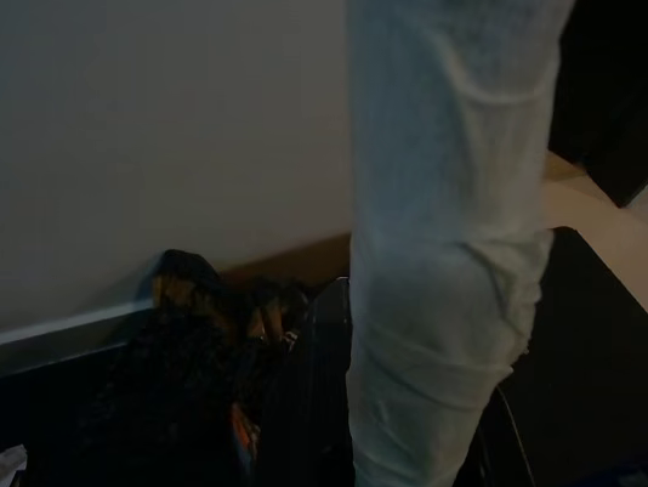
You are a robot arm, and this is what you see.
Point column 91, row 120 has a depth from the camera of 45 centimetres.
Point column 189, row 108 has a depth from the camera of 47 centimetres.
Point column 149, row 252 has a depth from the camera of 61 centimetres.
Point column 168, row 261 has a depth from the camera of 61 centimetres.
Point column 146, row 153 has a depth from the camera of 49 centimetres.
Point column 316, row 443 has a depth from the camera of 6 centimetres.
